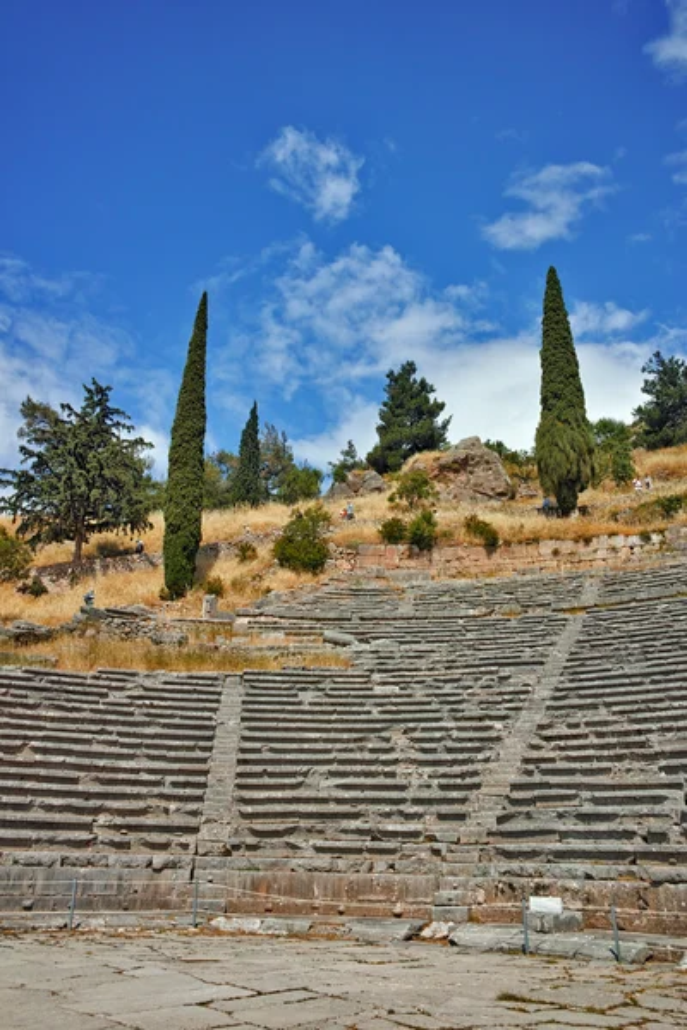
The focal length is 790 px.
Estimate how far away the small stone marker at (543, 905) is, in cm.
878.9
